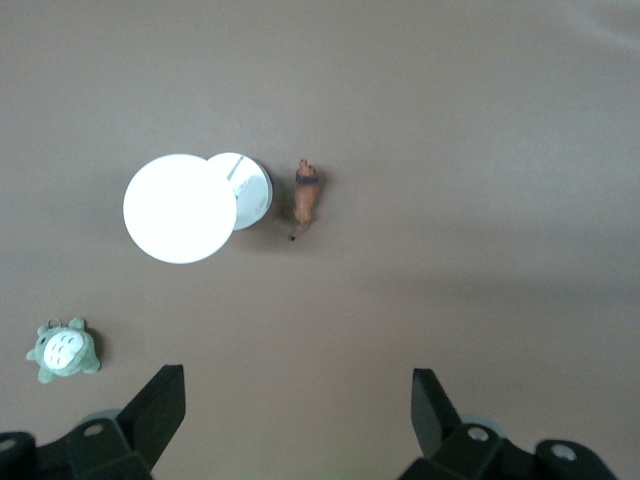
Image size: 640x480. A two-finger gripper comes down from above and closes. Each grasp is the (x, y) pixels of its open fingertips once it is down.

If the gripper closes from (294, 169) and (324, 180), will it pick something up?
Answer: Yes

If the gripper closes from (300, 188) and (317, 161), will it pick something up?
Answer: No

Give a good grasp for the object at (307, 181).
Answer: [[289, 189], [322, 195]]

